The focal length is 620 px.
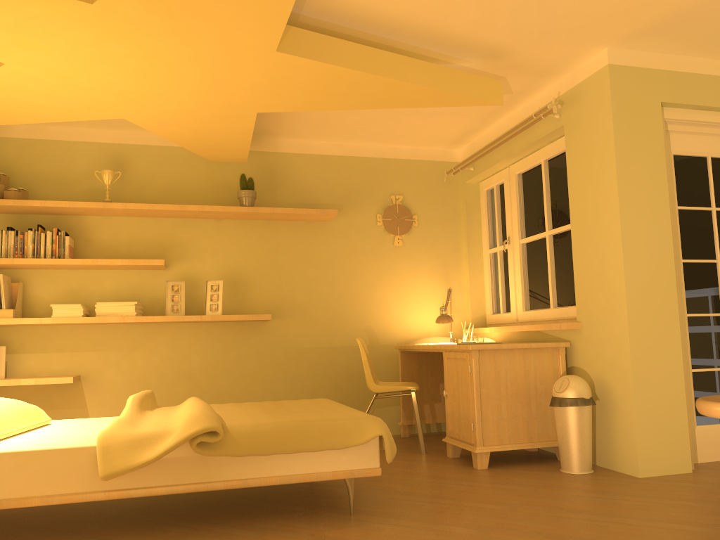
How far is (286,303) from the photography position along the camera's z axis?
4924mm

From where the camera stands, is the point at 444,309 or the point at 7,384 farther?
the point at 444,309

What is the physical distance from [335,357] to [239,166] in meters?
1.70

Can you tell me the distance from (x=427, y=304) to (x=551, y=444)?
69.8 inches

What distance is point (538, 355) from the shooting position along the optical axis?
3.84 m

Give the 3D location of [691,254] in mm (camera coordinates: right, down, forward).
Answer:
(2031, -97, 3820)

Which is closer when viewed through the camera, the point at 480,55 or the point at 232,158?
the point at 480,55

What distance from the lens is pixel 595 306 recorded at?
12.1 ft

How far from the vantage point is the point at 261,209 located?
4654mm

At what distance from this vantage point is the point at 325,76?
10.8 feet

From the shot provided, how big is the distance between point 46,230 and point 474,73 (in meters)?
3.19

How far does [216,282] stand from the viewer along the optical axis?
4616mm

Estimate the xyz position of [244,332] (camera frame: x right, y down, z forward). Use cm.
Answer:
(-89, 48, 481)

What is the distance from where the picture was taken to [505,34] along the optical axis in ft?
11.2

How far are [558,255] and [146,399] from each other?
281cm

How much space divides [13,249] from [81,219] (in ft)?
1.73

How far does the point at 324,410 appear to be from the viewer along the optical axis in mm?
3072

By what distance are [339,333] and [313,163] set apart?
1407 mm

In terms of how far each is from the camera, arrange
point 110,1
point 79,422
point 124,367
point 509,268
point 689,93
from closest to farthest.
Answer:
point 110,1 < point 79,422 < point 689,93 < point 124,367 < point 509,268

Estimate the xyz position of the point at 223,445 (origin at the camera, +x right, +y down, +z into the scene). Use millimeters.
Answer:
(-551, 710, 2525)

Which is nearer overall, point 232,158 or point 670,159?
point 670,159

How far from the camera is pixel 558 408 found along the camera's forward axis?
3519 mm

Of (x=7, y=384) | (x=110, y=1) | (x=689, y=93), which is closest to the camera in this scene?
(x=110, y=1)
